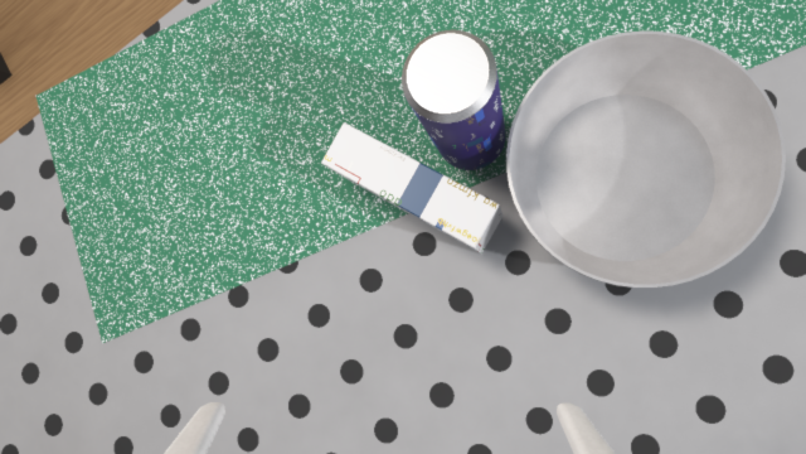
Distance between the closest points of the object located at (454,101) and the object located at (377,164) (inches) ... 0.6
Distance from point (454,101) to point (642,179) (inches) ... 7.0
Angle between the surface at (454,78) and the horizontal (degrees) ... 0
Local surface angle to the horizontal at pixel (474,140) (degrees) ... 90
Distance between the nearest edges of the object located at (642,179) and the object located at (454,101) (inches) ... 0.3
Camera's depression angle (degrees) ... 76
